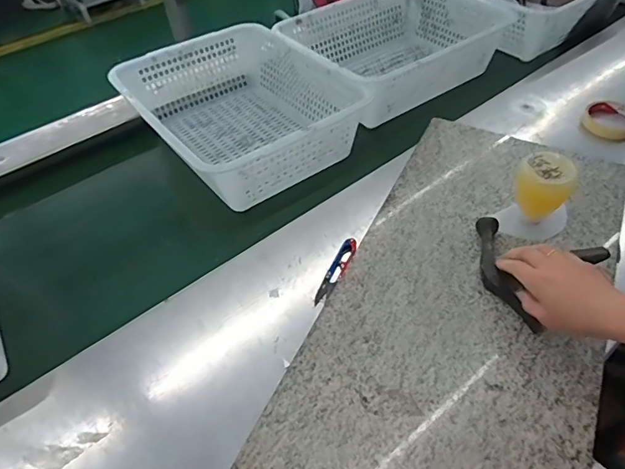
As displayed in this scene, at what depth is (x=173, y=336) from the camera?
0.553 meters

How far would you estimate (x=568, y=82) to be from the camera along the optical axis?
86.2 centimetres

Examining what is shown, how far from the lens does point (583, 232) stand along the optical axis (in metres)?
0.593

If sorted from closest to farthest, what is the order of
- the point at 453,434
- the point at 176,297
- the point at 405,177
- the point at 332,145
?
1. the point at 453,434
2. the point at 176,297
3. the point at 405,177
4. the point at 332,145

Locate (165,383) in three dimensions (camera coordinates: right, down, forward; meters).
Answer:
(-0.157, 0.161, 0.510)

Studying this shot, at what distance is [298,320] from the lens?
552 millimetres

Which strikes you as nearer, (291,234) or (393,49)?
(291,234)

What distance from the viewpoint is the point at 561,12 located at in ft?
3.098

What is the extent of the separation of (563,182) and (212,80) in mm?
696

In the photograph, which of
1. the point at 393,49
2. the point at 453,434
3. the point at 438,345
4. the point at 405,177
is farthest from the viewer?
the point at 393,49

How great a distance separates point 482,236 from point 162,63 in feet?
2.170

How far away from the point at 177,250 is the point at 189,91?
399 millimetres

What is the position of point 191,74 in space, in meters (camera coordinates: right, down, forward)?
(-0.228, -0.303, 0.937)

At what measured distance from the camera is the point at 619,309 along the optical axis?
39.5 cm

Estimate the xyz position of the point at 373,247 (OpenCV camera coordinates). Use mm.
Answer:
(79, 18, 594)

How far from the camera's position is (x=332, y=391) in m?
0.471

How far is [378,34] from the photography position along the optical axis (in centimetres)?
107.2

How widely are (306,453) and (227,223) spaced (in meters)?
0.399

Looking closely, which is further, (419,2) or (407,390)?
(419,2)

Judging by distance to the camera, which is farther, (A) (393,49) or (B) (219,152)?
(A) (393,49)

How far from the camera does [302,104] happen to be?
89.3 centimetres

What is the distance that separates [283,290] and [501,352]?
264 mm

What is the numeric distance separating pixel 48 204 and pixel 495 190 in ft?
2.353
